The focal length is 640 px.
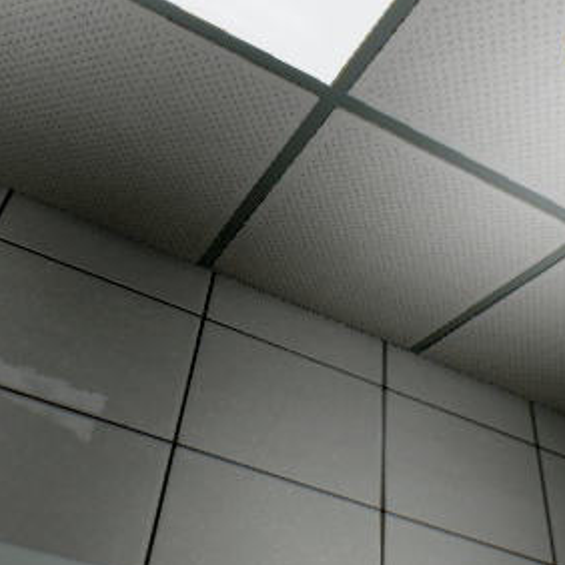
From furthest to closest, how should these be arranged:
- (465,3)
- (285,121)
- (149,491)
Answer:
1. (149,491)
2. (285,121)
3. (465,3)

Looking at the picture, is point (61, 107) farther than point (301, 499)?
No

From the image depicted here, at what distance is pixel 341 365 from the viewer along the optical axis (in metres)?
2.64

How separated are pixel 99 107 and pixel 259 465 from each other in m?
1.30

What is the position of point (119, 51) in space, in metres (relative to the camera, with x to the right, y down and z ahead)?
(-0.46, -0.66, 1.75)

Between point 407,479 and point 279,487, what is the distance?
22.0 inches

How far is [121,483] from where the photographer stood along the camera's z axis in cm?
200

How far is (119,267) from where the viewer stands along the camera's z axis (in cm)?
236

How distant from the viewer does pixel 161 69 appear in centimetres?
178

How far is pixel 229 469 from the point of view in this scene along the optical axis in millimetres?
2191

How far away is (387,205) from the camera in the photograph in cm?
213

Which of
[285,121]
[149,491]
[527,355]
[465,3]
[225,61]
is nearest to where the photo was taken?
[465,3]

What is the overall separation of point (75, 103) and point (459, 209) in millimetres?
1274

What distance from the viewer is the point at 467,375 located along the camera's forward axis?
9.73 feet

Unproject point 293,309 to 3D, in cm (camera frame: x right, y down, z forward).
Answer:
(4, 10, 266)

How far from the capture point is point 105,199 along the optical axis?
2262 millimetres

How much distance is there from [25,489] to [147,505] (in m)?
0.36

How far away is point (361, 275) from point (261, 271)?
39 centimetres

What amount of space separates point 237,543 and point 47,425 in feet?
2.28

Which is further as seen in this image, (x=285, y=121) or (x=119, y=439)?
(x=119, y=439)

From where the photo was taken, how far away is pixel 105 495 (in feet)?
6.44

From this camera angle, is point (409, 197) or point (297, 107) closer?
point (297, 107)

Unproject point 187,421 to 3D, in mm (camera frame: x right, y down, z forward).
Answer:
(-322, 456, 2199)
